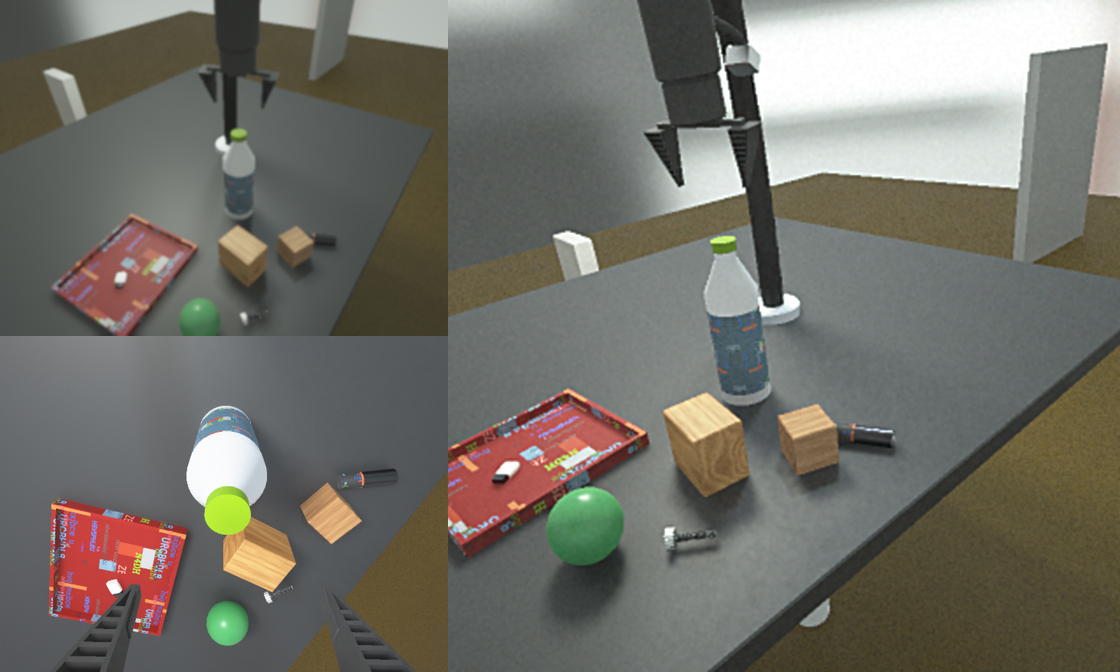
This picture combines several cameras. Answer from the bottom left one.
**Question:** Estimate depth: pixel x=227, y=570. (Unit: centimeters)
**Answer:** 39.9

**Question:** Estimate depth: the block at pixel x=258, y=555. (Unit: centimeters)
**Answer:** 38.8

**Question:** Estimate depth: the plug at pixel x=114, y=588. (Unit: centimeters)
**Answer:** 48.7

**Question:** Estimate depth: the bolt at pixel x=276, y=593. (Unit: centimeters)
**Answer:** 49.4

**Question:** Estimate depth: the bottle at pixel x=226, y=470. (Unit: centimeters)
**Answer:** 22.3

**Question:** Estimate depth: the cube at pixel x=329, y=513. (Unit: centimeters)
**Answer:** 38.7

